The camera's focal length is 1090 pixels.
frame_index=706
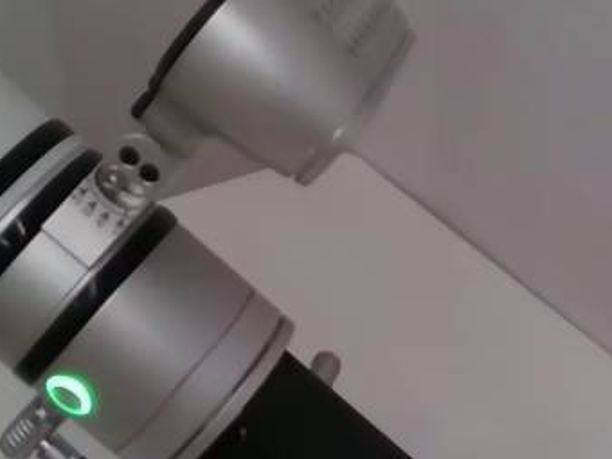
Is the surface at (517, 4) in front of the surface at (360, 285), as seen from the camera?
yes

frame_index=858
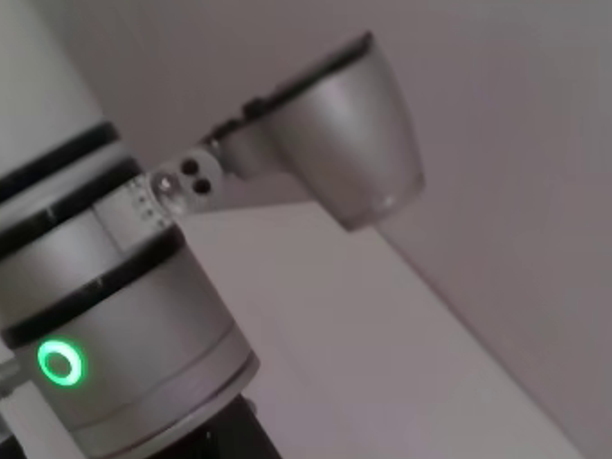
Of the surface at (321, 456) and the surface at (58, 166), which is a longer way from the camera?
the surface at (321, 456)

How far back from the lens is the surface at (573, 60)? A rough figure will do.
60 centimetres

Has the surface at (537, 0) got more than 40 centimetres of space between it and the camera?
yes

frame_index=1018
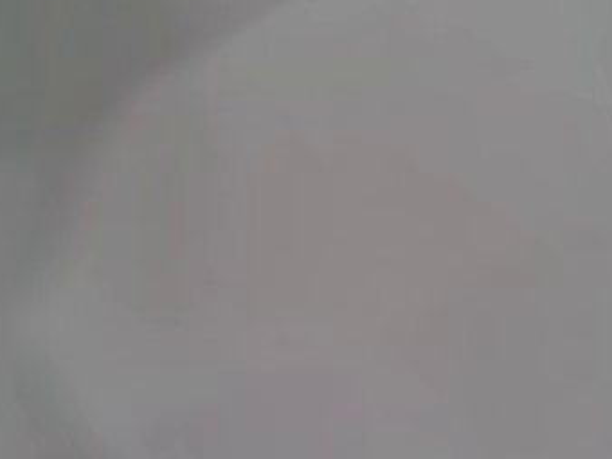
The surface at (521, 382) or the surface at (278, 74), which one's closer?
the surface at (521, 382)

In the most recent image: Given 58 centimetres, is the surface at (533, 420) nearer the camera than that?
yes

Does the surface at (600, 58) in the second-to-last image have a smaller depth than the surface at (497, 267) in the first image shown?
yes

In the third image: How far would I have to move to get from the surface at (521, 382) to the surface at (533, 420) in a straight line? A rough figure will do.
1 centimetre

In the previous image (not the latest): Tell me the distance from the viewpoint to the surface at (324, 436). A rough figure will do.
59 centimetres

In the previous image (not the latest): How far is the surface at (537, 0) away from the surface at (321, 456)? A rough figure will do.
28 centimetres

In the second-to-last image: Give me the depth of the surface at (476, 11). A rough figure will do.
66 centimetres

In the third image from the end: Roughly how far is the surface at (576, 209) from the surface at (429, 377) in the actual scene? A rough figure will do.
13 centimetres

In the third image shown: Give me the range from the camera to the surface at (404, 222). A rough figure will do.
27 centimetres

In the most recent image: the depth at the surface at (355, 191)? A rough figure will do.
27 centimetres

